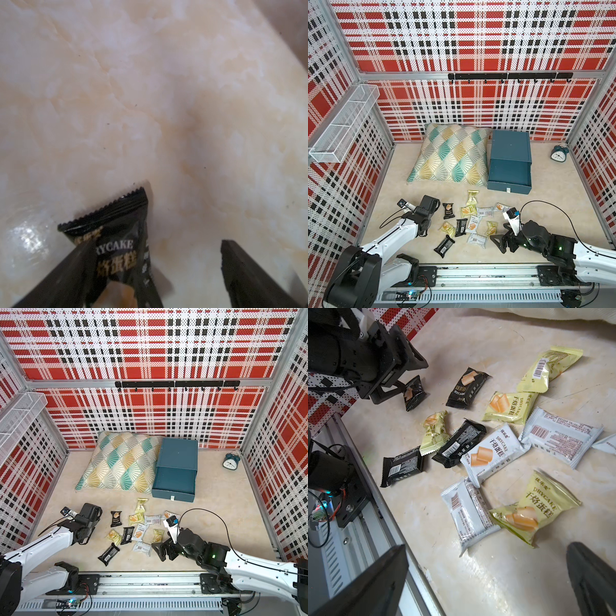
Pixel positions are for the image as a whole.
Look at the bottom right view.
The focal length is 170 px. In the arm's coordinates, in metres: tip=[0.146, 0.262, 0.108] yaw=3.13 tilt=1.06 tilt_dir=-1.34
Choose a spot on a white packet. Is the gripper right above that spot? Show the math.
White packet: pixel (469, 513)
Going straight down, the gripper lands at: (523, 565)
Gap right in the picture ~ -0.054 m
Gap up in the picture ~ 0.048 m
Picture right, in the arm's axes = (cos(yaw), sin(yaw)) = (cos(3.13), sin(3.13)) = (-1.000, 0.012)
Picture up, in the arm's axes = (-sin(yaw), cos(yaw)) = (-0.012, -1.000)
Move = gap right * picture right + gap up * picture up = -0.054 * (-1.000, 0.012) + 0.048 * (-0.012, -1.000) = (0.053, -0.049) m
New position = tip + move = (0.146, 0.262) + (0.053, -0.049) = (0.199, 0.213) m
Length of the move = sqrt(0.053**2 + (-0.049)**2) = 0.072 m
Lined up (within 0.02 m)? 0.072 >= 0.02, so no
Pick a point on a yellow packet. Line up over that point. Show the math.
Yellow packet: pixel (535, 510)
Going straight down, the gripper lands at: (523, 565)
Gap right in the picture ~ 0.023 m
Gap up in the picture ~ 0.041 m
Picture right, in the arm's axes = (cos(yaw), sin(yaw)) = (cos(3.13), sin(3.13)) = (-1.000, 0.012)
Picture up, in the arm's axes = (-sin(yaw), cos(yaw)) = (-0.012, -1.000)
Move = gap right * picture right + gap up * picture up = 0.023 * (-1.000, 0.012) + 0.041 * (-0.012, -1.000) = (-0.023, -0.041) m
New position = tip + move = (0.146, 0.262) + (-0.023, -0.041) = (0.123, 0.221) m
Length of the move = sqrt((-0.023)**2 + (-0.041)**2) = 0.047 m
Lined up before moving (within 0.02 m)? 0.047 >= 0.02, so no
